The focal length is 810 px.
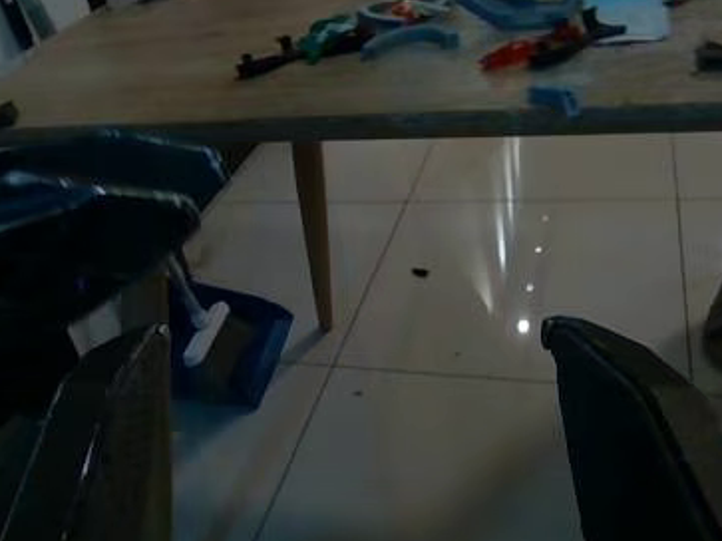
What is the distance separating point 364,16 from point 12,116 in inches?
11.30

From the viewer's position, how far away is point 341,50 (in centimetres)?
60.5

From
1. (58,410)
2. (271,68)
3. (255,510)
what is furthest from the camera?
(255,510)

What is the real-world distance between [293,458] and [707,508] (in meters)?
1.114

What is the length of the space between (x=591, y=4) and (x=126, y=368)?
535 mm

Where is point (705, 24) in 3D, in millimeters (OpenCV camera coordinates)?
(217, -156, 524)

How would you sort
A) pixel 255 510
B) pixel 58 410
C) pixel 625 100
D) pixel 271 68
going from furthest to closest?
pixel 255 510 → pixel 271 68 → pixel 625 100 → pixel 58 410

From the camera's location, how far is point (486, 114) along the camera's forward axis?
0.486m

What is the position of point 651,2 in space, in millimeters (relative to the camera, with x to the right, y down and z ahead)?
(196, -182, 557)

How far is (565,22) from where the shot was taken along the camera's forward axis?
536 mm

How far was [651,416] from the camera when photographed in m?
0.085

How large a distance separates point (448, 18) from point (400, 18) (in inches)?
1.55

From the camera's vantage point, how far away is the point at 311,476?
1123 mm

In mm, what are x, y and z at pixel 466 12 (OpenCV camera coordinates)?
(81, -201, 628)

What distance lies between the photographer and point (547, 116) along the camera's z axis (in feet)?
1.544

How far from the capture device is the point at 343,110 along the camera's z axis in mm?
522

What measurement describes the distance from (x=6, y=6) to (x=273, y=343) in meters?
0.661

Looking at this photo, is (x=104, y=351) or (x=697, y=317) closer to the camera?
(x=104, y=351)

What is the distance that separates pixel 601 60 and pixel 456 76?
90 mm

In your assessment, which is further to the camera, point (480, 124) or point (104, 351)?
point (480, 124)

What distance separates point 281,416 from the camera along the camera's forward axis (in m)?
1.226

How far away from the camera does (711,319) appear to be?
1.217 metres
